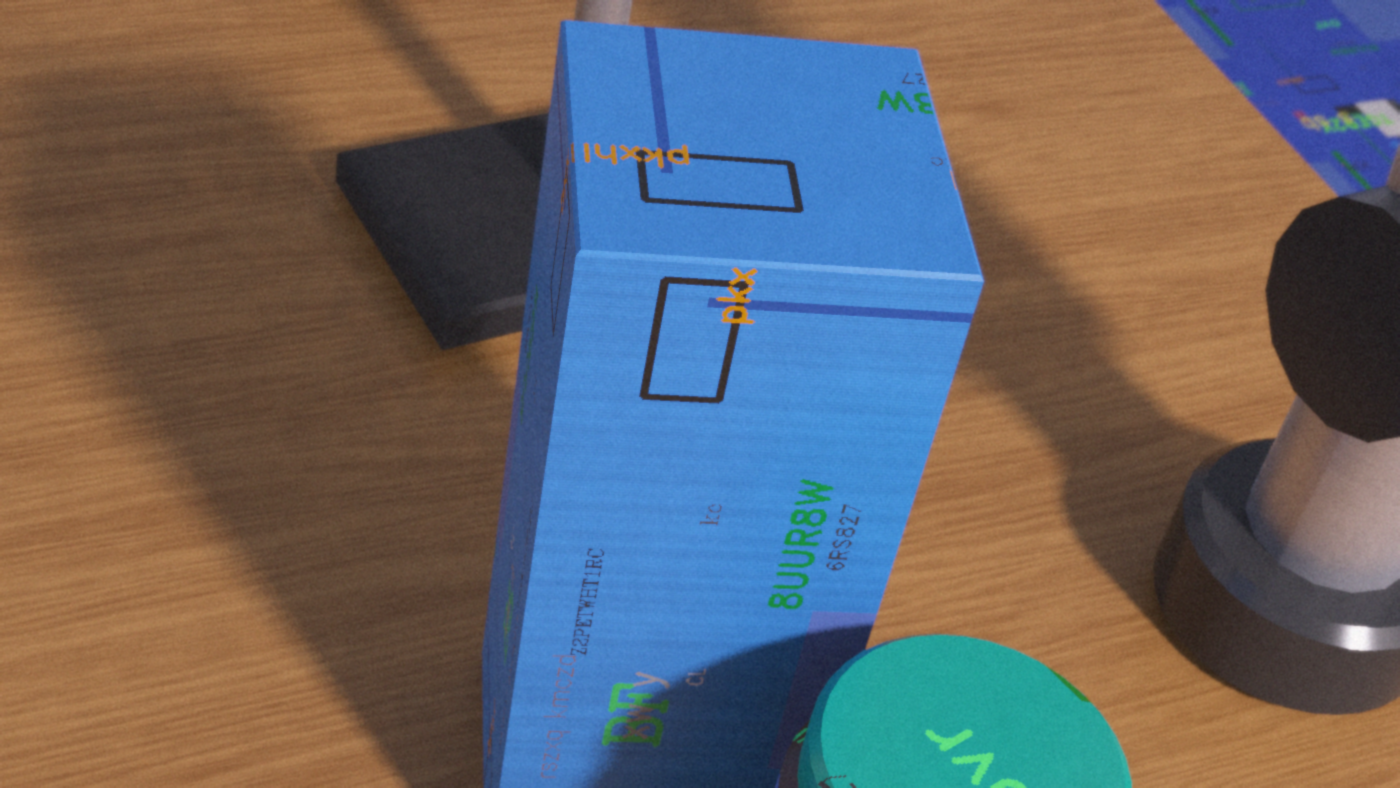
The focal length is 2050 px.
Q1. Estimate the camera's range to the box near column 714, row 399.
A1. approx. 14.5 inches

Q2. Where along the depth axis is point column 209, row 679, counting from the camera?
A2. approx. 19.8 inches

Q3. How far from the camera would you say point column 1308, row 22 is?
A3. approx. 86.9 inches

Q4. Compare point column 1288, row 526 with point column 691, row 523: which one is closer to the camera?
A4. point column 691, row 523

